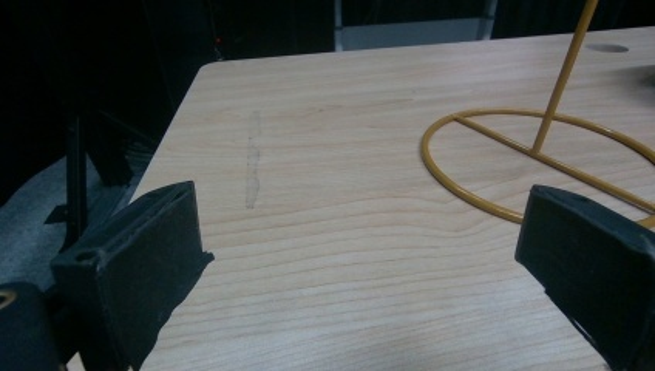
lens-to-point 158,258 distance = 2.8 in.
point 312,28 depth value = 61.2 in.
point 576,139 depth (from camera) = 10.2 in.
point 527,48 camera depth = 18.4 in.
point 427,291 ↔ point 158,258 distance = 4.8 in.
